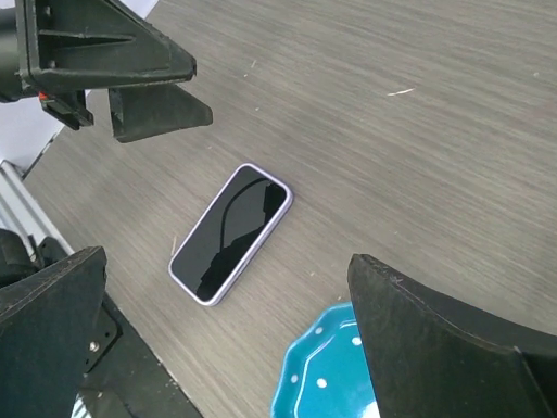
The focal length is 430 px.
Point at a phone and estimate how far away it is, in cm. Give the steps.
Location: (254, 201)
Edge pixels: (186, 291), (272, 176)
Size in the image = √((272 − 186)² + (291 − 176)²) = 144 px
True size ≈ 15.1 cm
Distance = focal length × true size / size in the image = 430 × 15.1 / 144 = 45.1 cm
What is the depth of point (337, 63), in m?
0.47
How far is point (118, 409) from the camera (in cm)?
45.0
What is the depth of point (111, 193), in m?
0.57
